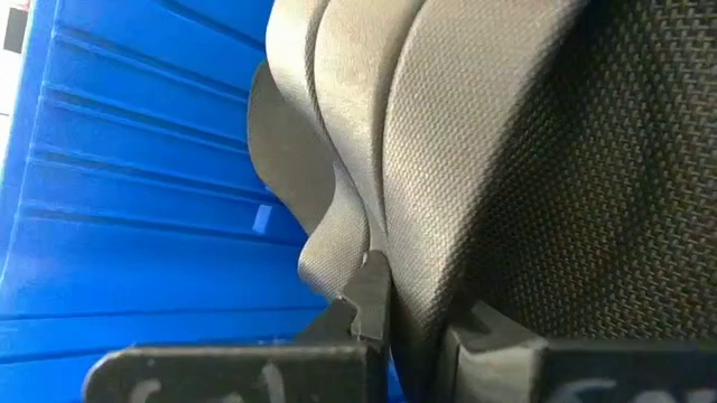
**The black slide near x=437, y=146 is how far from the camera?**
Around 7.8 cm

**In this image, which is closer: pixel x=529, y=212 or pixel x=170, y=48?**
Pixel x=529, y=212

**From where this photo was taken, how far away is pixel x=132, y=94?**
Around 20.3 cm

